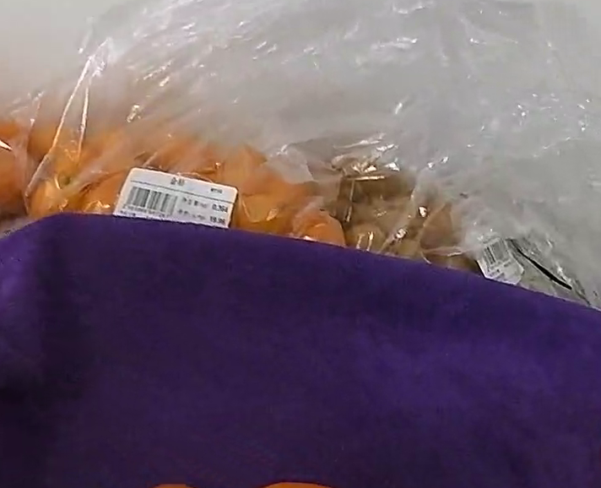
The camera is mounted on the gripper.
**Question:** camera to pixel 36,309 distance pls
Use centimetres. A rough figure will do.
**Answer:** 17

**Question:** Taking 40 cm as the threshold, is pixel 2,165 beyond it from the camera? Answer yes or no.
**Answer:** no

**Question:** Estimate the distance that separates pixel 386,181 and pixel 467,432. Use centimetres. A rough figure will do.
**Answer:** 15

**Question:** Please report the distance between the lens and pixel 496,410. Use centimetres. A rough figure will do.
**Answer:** 22

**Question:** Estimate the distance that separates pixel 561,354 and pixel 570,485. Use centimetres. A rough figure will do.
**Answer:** 8

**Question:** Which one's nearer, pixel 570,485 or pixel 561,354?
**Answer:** pixel 570,485

